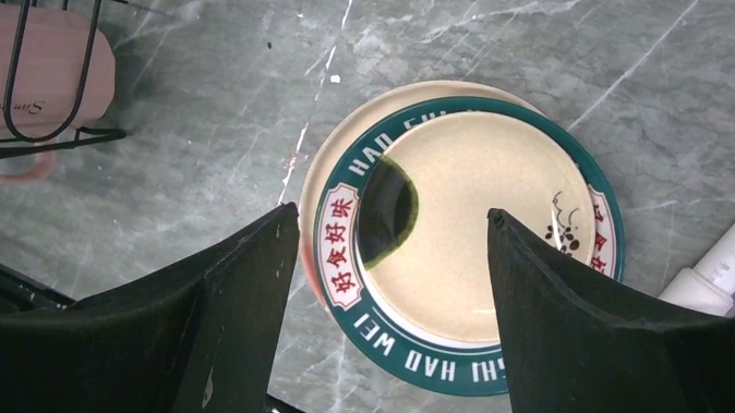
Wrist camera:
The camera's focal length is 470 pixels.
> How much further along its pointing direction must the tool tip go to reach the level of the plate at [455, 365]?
0.7 in
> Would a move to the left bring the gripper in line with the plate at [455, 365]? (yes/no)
No
